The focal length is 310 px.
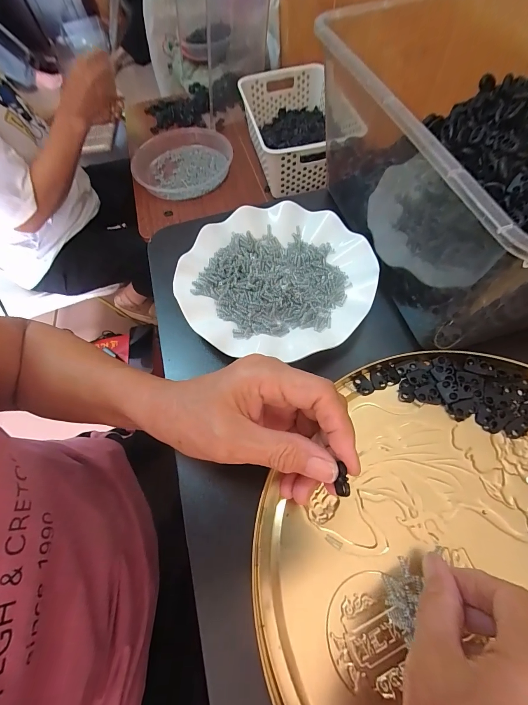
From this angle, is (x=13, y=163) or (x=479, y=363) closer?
(x=479, y=363)

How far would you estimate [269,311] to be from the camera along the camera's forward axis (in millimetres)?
291

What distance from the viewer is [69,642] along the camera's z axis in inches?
8.86

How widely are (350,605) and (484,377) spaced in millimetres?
195

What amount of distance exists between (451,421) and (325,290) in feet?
0.503

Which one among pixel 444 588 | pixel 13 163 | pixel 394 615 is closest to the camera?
pixel 444 588

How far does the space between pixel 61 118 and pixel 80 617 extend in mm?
833

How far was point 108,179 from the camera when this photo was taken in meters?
0.865

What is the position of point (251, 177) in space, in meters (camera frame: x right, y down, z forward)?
(-0.030, -0.419, 0.746)

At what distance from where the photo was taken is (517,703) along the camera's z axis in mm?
112

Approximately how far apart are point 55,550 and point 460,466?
0.980 feet

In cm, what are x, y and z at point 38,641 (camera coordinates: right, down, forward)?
(-14.1, 18.0, 19.5)

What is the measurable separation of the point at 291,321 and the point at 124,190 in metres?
0.827

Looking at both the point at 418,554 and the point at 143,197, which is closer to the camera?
the point at 418,554

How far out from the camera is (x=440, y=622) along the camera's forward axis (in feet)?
0.507

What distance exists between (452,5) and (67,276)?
91.6 cm

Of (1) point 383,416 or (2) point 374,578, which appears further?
(1) point 383,416

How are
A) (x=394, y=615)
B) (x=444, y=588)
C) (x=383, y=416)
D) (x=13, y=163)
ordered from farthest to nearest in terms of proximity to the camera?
(x=13, y=163) > (x=383, y=416) > (x=394, y=615) > (x=444, y=588)

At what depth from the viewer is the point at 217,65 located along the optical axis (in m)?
1.064

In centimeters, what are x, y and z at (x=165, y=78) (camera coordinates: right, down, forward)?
(-43.2, -120.5, 137.0)

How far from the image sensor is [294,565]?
0.374 m

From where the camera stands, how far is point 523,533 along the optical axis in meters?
0.208

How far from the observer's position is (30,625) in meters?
0.191
